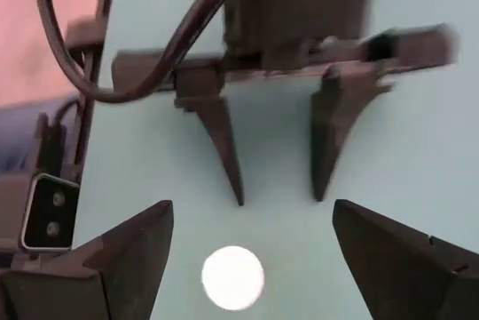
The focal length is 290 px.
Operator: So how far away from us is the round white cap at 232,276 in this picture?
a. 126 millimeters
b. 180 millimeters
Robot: a. 126 millimeters
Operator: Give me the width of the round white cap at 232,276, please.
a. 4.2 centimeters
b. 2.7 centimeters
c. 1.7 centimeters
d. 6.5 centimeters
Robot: b. 2.7 centimeters
